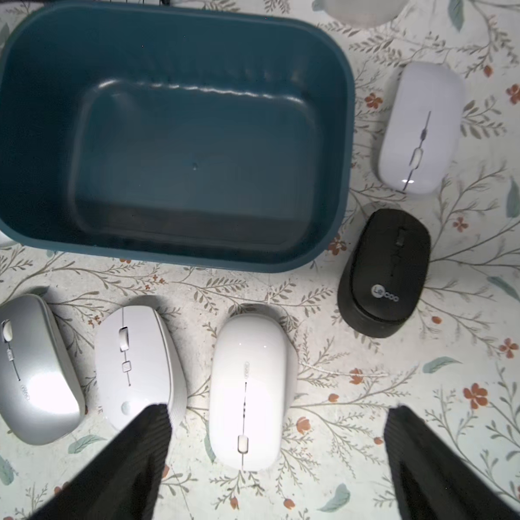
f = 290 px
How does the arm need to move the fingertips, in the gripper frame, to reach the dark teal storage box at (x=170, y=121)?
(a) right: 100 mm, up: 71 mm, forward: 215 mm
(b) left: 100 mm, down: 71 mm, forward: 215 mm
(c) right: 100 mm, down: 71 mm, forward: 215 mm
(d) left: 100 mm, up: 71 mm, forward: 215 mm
(d)
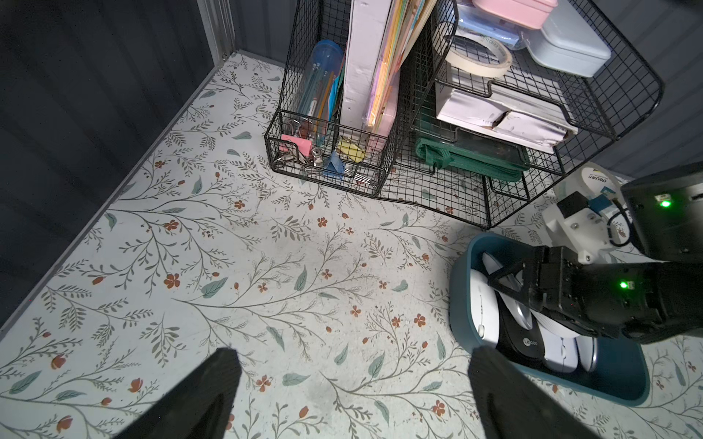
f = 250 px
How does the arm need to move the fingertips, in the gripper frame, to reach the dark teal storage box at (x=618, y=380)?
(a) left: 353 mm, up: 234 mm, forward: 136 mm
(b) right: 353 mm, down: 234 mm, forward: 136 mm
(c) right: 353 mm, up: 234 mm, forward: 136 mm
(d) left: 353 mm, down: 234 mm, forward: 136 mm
(b)
